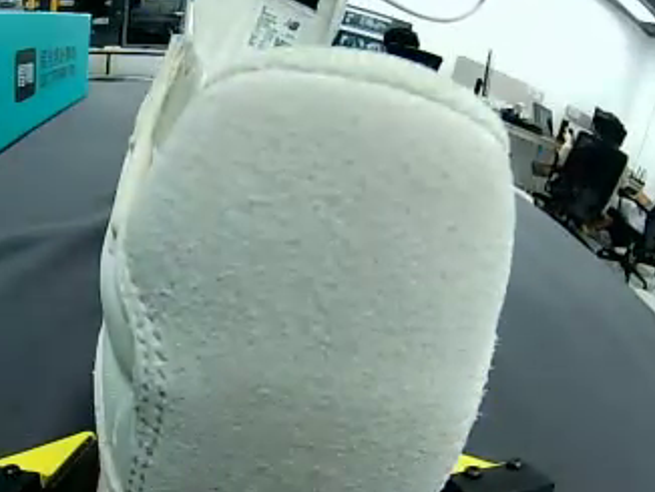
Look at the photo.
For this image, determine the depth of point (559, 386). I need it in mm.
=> 203 mm
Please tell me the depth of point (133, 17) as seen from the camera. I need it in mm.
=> 2171 mm
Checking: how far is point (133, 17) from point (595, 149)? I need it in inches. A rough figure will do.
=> 126 in
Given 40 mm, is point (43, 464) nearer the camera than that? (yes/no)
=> no
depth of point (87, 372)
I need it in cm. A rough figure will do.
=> 13 cm
